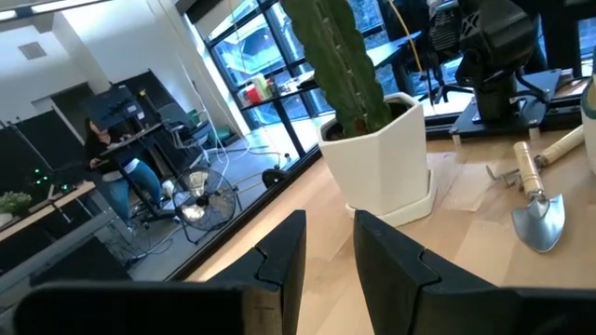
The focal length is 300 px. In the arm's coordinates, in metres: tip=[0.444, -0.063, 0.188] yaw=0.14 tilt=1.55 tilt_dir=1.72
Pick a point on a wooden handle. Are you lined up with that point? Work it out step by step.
Wooden handle: at (528, 171)
Where the gripper would land if it went straight down: below the picture
Gap right in the picture ≈ 0.210 m
Gap up in the picture ≈ 0.228 m
Picture right, in the arm's axes = (cos(yaw), sin(yaw)) = (cos(0.14), sin(0.14)) = (0.990, 0.140)
Picture up, in the arm's axes = (-sin(yaw), cos(yaw)) = (-0.140, 0.990)
Move = gap right × picture right + gap up × picture up = 0.210 × (0.990, 0.140) + 0.228 × (-0.140, 0.990) = (0.176, 0.255) m
Target = tip + move = (0.444, -0.063) + (0.176, 0.255) = (0.620, 0.192) m
Length of the move = √(0.176² + 0.255²) = 0.310 m
Lined up (within 0.02 m)? 0.310 ≥ 0.02, so no
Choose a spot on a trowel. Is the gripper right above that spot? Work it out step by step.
Trowel: at (538, 219)
Where the gripper would land if it went straight down: below the picture
Gap right in the picture ≈ 0.177 m
Gap up in the picture ≈ 0.168 m
Picture right, in the arm's axes = (cos(yaw), sin(yaw)) = (cos(0.14), sin(0.14)) = (0.990, 0.140)
Picture up, in the arm's axes = (-sin(yaw), cos(yaw)) = (-0.140, 0.990)
Move = gap right × picture right + gap up × picture up = 0.177 × (0.990, 0.140) + 0.168 × (-0.140, 0.990) = (0.152, 0.191) m
Target = tip + move = (0.444, -0.063) + (0.152, 0.191) = (0.596, 0.128) m
Length of the move = √(0.152² + 0.191²) = 0.244 m
Lined up (within 0.02 m)? 0.244 ≥ 0.02, so no
